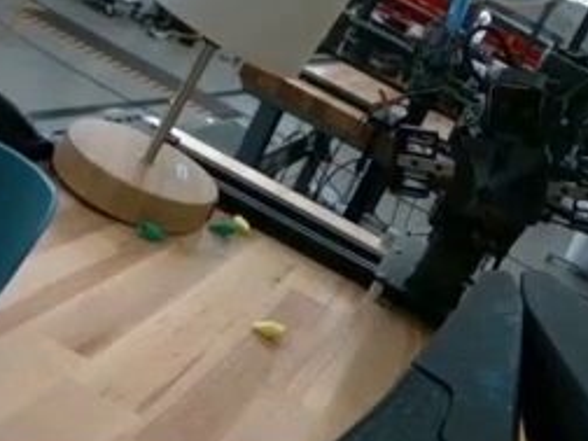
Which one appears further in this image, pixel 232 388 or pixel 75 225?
pixel 75 225

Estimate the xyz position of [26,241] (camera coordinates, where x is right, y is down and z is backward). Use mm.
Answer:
(-109, 8, -347)

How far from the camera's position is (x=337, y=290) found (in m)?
0.741

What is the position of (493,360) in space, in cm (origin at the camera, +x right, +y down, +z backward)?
(2.0, 1.4, -7.5)

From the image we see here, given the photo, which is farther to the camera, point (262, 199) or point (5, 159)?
point (262, 199)

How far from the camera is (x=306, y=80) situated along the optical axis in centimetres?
201.8

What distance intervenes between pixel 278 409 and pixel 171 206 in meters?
0.234

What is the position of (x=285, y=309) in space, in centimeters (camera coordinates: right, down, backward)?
(-0.4, 7.4, -65.5)

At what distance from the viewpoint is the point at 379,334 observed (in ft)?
2.238

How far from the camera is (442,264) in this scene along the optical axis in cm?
75.7

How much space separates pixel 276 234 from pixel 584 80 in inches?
13.70

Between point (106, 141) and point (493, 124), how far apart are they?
0.347 metres

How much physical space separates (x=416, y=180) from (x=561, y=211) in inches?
4.82

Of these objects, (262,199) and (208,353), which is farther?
(262,199)

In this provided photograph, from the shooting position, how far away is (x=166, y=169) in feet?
2.386

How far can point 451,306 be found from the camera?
756mm

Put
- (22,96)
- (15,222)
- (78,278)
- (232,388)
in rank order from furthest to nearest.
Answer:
(22,96) > (78,278) > (232,388) > (15,222)

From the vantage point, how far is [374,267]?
31.27 inches

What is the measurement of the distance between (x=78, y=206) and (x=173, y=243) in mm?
81

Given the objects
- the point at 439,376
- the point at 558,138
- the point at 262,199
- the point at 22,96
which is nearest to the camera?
the point at 439,376

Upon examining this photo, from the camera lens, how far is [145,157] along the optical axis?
28.30 inches

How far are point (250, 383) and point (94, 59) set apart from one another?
4.530 metres

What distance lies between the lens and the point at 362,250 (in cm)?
83.0
